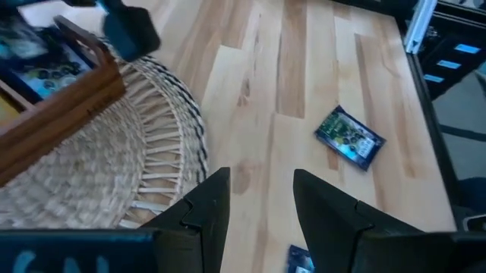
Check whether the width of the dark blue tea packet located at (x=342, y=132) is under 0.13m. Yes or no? Yes
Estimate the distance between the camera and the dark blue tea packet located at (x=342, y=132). 0.307m
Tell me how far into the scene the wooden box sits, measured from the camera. 0.225m
